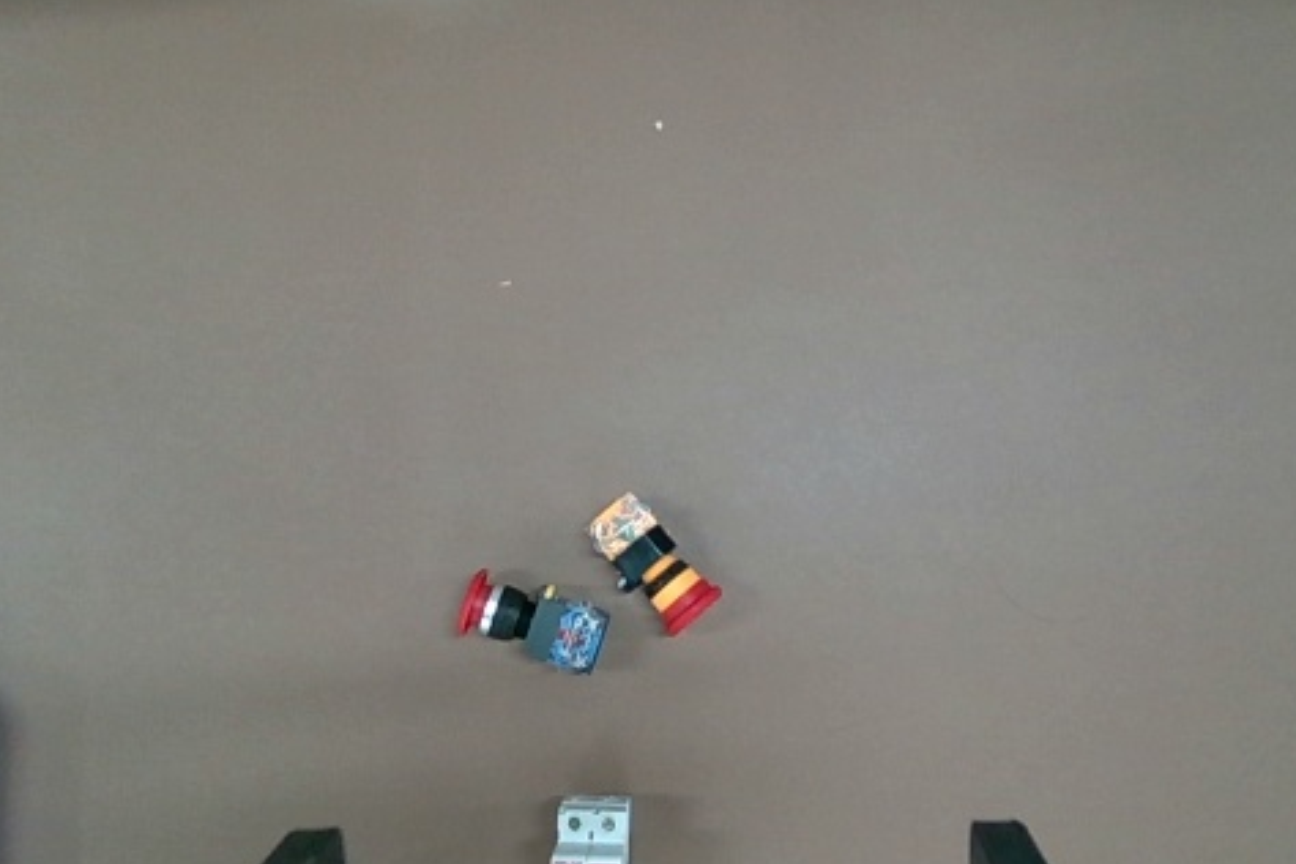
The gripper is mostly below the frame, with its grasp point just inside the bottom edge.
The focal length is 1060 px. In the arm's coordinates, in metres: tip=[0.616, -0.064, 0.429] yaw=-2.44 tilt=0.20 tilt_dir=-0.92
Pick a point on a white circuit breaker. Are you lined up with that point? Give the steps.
White circuit breaker: pixel (591, 862)
Going straight down, the gripper lands at: (694, 628)
Error right in the image ≈ -0.052 m
Error up in the image ≈ -0.111 m
Image right, in the arm's axes = (cos(yaw), sin(yaw)) = (cos(-2.44), sin(-2.44)) = (-0.764, -0.645)
Image up, in the arm's axes = (-sin(yaw), cos(yaw)) = (0.645, -0.764)
Move = error right × image right + error up × image up = -0.052 × (-0.764, -0.645) + (-0.111) × (0.645, -0.764) = (-0.032, 0.118) m
Goal = tip + move = (0.616, -0.064) + (-0.032, 0.118) = (0.584, 0.054) m
Length of the move = √((-0.032)² + 0.118²) = 0.122 m
Lined up (within 0.02 m)? 0.122 ≥ 0.02, so no
